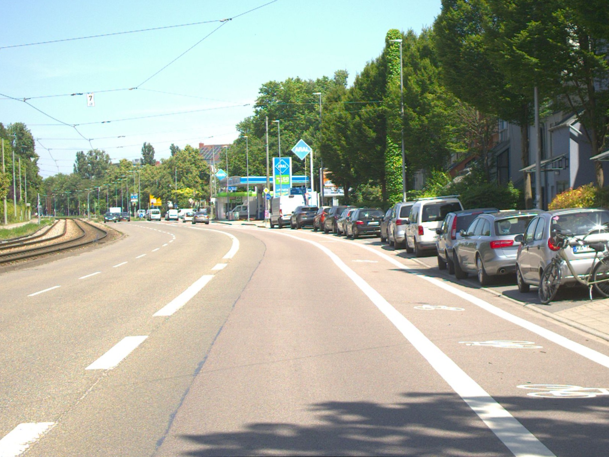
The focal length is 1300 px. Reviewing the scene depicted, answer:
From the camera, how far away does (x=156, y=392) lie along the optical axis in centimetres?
1067

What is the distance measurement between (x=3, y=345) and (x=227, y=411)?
19.3ft

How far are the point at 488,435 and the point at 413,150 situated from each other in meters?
69.7

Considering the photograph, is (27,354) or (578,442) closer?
(578,442)

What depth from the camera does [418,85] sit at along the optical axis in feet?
228

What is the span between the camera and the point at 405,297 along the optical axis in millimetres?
22811

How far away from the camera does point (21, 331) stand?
1651cm

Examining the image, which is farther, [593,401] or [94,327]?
[94,327]

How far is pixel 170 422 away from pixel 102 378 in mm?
2424

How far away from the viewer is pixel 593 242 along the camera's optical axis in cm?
2148

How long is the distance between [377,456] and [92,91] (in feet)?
138

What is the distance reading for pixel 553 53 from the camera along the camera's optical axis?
38169 mm

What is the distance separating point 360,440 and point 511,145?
54.0 metres

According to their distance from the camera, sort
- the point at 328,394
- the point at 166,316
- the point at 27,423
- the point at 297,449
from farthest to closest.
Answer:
the point at 166,316, the point at 328,394, the point at 27,423, the point at 297,449

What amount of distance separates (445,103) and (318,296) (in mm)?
36589

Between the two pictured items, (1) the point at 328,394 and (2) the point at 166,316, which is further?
(2) the point at 166,316

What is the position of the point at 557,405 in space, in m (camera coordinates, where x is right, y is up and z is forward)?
(1.97, -1.37, 10.18)

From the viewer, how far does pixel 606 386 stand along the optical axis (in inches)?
448

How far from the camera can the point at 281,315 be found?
707 inches

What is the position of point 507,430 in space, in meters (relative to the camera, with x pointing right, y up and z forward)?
(1.40, -1.38, 9.00)

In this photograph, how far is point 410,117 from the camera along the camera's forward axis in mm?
68026

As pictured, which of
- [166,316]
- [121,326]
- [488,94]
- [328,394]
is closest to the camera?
[328,394]

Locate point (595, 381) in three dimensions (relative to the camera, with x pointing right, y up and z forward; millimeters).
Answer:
(2616, -1371, 11753)
